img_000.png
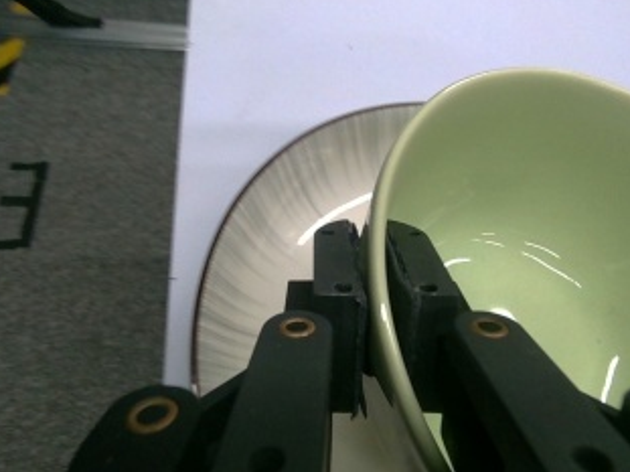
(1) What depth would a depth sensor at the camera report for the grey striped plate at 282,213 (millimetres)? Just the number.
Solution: 149
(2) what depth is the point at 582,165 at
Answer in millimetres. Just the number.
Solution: 117
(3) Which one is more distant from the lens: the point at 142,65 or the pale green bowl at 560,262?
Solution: point at 142,65
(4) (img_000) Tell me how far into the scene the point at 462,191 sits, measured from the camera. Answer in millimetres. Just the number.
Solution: 128
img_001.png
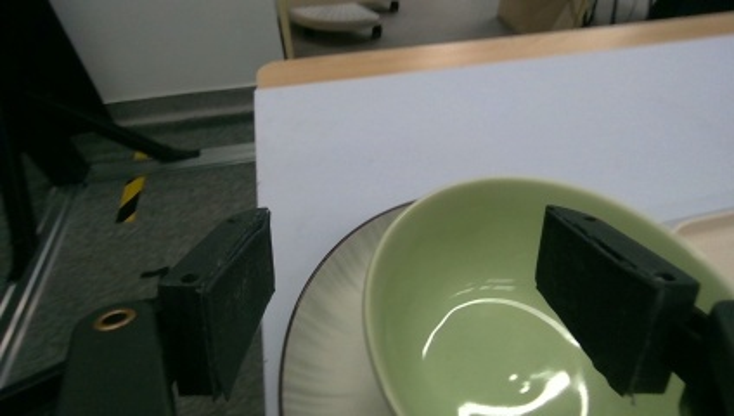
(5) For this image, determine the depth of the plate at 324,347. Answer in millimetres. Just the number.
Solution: 165
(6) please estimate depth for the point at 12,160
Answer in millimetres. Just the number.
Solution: 789
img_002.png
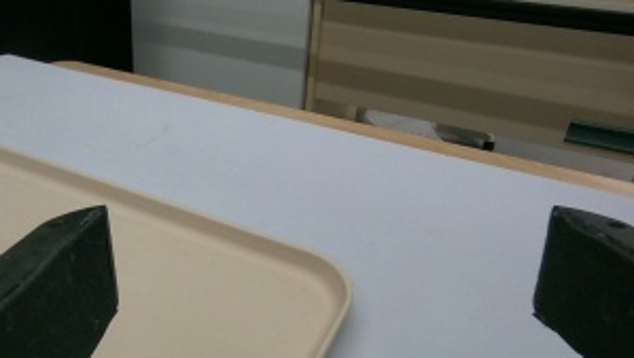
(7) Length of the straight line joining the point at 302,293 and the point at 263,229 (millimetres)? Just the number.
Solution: 66
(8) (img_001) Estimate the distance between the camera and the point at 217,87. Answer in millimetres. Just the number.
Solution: 1275
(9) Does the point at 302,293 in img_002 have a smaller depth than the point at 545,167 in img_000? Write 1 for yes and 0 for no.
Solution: 0
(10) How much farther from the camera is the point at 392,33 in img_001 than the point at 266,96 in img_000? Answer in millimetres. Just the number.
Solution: 1588
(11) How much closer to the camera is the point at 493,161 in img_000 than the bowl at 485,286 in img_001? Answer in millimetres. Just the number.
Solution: 68
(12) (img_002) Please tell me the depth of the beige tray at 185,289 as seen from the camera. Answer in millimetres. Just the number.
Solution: 229
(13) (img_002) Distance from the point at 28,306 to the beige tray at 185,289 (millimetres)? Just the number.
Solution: 176
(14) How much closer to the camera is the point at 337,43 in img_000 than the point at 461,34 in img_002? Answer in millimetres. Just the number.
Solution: 1060
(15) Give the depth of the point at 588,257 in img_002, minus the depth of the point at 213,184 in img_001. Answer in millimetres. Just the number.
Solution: -1011
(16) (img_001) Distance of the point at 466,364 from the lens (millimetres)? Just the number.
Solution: 168
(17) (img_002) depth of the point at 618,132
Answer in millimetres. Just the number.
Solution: 1234
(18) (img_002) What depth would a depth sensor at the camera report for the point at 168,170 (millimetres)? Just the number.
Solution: 350
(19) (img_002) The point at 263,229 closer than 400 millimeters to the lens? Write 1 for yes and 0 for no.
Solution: 1
